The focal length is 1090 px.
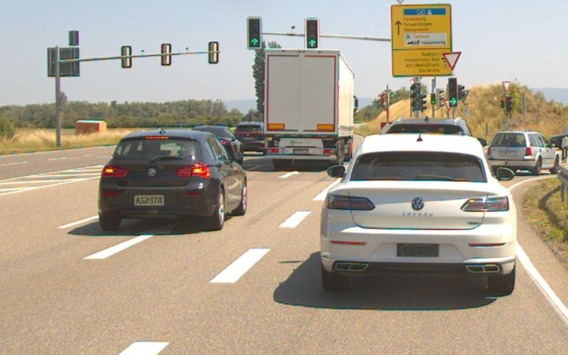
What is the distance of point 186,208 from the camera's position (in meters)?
15.3

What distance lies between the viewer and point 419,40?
46.8 m

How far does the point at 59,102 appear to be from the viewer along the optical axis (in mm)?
71056

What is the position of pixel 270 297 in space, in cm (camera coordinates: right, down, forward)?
(-11, 102, 982)

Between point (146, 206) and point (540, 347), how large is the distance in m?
8.61

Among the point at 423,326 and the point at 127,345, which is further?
the point at 423,326

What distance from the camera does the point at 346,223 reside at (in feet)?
30.8

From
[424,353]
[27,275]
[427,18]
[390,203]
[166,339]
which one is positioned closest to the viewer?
[424,353]

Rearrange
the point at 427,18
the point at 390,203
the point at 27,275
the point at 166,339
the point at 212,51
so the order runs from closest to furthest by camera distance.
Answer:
the point at 166,339
the point at 390,203
the point at 27,275
the point at 427,18
the point at 212,51

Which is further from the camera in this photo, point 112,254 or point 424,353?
point 112,254

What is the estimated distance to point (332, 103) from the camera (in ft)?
121

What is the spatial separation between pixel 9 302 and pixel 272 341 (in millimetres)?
3161

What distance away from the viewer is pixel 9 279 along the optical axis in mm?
11444

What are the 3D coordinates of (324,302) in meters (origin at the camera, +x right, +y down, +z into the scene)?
(0.36, 1.04, 9.66)

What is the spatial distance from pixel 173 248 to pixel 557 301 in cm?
582

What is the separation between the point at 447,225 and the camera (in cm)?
920

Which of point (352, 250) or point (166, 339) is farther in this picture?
point (352, 250)

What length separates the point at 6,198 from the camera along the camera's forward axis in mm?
23998

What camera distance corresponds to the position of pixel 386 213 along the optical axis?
365 inches

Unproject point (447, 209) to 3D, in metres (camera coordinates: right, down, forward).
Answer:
(1.39, 0.26, 9.21)

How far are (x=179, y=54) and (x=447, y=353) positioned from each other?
2529 inches

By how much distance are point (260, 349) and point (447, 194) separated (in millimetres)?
2437

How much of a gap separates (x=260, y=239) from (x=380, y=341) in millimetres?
7039
